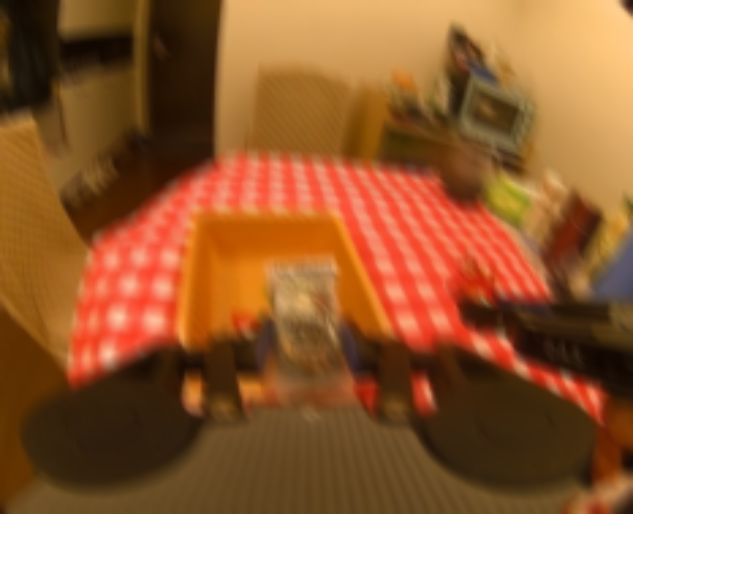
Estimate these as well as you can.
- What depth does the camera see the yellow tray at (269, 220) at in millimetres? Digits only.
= 428
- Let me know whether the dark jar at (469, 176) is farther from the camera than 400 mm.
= yes
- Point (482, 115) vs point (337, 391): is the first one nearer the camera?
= no
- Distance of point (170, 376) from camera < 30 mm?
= no
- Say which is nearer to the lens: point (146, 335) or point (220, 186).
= point (146, 335)
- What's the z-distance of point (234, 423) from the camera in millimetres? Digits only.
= 54
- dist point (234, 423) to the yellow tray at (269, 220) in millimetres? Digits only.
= 384
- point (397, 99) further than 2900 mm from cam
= no
